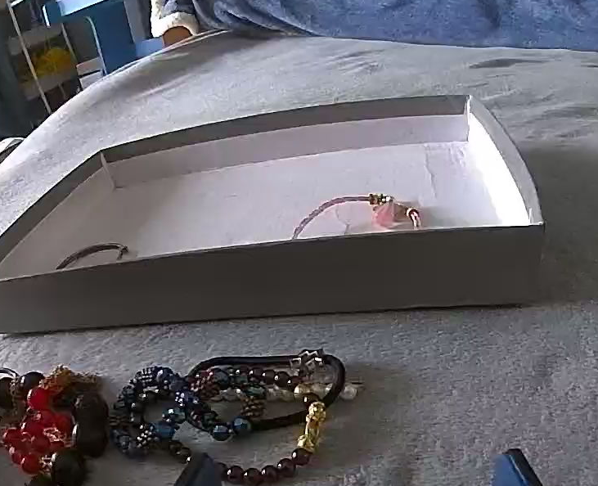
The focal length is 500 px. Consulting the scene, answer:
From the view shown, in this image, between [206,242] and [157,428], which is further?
[206,242]

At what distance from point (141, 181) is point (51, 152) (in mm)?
253

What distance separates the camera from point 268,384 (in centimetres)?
17.4

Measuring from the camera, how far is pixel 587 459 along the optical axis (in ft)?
0.41

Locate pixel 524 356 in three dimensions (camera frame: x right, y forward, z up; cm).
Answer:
(8.3, 16.8, -4.0)

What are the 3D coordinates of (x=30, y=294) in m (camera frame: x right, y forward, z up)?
(-0.134, 0.225, -0.020)

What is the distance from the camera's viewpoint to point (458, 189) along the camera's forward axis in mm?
285

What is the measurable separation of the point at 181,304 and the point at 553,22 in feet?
2.82

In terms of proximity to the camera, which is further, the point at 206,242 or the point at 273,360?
the point at 206,242

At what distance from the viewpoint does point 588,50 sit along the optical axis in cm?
74.1

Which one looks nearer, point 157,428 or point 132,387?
point 157,428

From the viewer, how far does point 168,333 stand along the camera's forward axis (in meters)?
0.22

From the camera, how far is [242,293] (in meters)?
0.21

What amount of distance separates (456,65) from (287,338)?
1.643ft

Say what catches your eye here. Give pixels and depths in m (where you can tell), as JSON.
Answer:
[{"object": "shallow grey box", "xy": [261, 292], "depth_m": 0.206}, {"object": "blue beads", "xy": [163, 415], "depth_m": 0.160}, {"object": "dark ring bracelet", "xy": [92, 250]}, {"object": "pink bracelet", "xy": [359, 214]}]

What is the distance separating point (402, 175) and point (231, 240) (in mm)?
113

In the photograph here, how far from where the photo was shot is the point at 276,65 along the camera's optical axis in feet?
2.48

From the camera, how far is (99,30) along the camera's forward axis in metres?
1.79
